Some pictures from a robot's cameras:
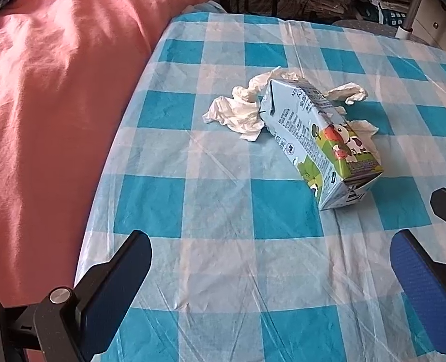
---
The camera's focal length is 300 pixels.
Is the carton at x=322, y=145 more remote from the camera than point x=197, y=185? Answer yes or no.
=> No
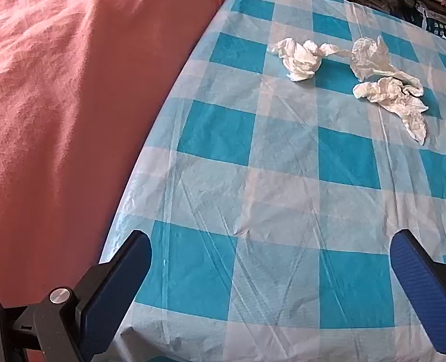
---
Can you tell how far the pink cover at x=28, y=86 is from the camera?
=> About 19.5 centimeters
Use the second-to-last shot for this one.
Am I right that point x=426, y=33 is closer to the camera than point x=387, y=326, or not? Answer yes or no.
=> No
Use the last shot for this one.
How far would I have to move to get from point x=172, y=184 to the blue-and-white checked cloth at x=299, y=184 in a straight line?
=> About 9.5 centimeters
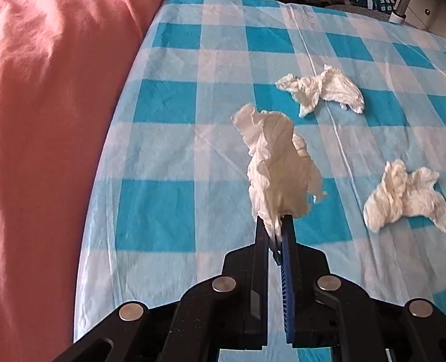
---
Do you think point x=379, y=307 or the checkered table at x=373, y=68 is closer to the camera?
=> Point x=379, y=307
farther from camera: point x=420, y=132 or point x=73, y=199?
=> Point x=420, y=132
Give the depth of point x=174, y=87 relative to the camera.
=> About 27.9 centimeters
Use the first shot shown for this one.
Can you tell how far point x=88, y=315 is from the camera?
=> About 7.1 centimeters
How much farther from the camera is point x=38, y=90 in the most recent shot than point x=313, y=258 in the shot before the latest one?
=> 3.1 centimeters
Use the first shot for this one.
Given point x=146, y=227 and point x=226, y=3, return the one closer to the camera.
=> Point x=146, y=227
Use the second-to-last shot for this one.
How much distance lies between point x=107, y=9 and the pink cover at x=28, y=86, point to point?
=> About 11.4 centimeters
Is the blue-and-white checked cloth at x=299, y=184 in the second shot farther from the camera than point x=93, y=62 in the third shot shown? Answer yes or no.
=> No
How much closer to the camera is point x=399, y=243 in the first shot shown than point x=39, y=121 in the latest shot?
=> 11.5 centimeters
